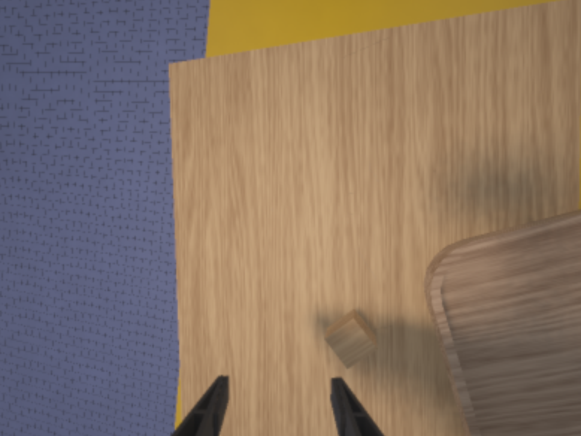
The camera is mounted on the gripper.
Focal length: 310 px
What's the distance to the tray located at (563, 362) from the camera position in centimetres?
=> From the lens, the tray located at (563, 362) is about 21.3 cm away.
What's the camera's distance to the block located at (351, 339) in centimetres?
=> Seen from the camera, the block located at (351, 339) lies at a depth of 22.1 cm.
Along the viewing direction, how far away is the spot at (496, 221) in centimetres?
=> The spot at (496, 221) sits 22.9 cm from the camera.
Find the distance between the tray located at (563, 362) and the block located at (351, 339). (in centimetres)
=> A string stretched from the tray located at (563, 362) to the block located at (351, 339) would measure 14.9 cm.
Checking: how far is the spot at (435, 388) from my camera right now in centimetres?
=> The scene depth at the spot at (435, 388) is 23.3 cm.
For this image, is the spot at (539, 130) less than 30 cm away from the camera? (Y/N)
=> Y.
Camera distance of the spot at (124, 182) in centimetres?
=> From the viewpoint of this photo, the spot at (124, 182) is 109.3 cm away.
